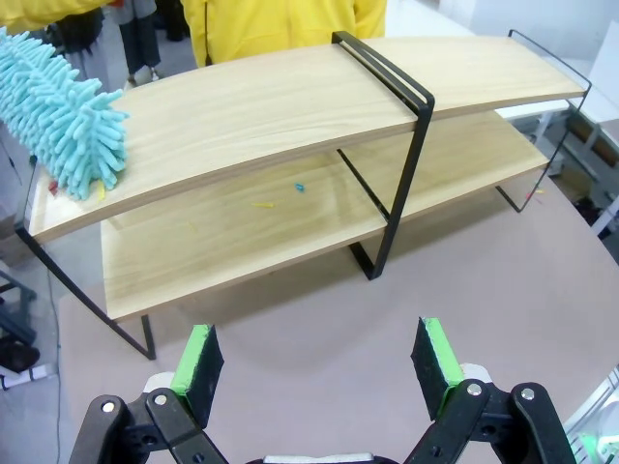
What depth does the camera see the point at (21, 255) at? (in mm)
1594mm.
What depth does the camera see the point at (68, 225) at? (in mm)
264mm.
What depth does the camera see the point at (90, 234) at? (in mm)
1588mm.
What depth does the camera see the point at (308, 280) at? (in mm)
612mm.
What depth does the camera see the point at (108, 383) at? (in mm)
489mm.
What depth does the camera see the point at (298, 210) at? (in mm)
499mm.
